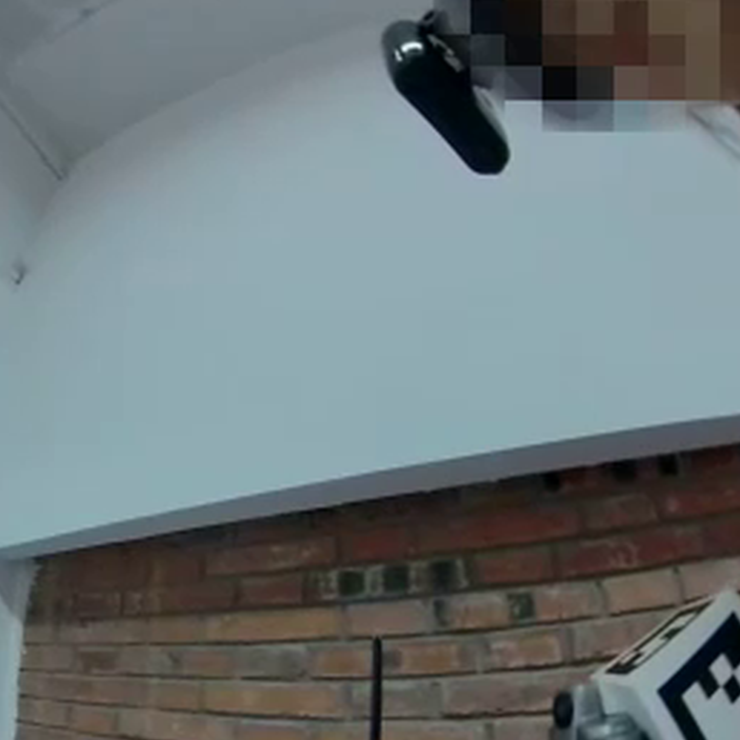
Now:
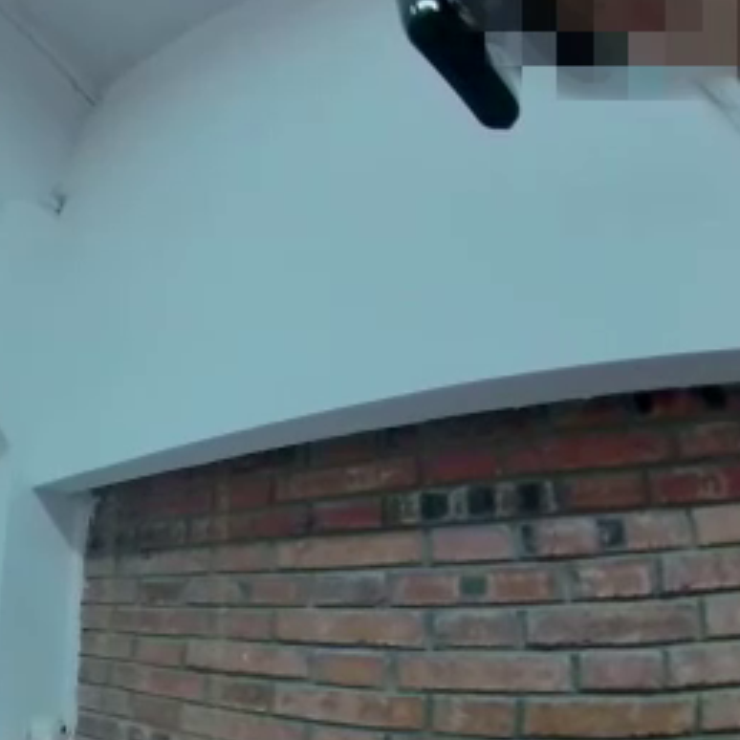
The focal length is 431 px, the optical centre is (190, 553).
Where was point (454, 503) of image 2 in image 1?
[370, 580]
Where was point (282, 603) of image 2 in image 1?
[210, 675]
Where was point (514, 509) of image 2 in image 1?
[427, 585]
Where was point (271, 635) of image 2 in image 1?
[199, 705]
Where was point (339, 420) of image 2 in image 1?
[260, 503]
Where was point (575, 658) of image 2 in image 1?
[488, 726]
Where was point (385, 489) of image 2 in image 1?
[306, 566]
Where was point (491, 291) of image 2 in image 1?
[403, 383]
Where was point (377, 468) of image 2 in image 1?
[299, 547]
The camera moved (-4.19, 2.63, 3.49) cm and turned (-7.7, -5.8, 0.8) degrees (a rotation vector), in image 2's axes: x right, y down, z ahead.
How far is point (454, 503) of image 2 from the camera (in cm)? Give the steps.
Same point in image 1: (370, 580)
Lens distortion: too large to triangulate
Depth ≈ 56.2 cm
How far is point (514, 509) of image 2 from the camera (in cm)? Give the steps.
Same point in image 1: (427, 585)
Lens distortion: too large to triangulate
Depth ≈ 51.2 cm
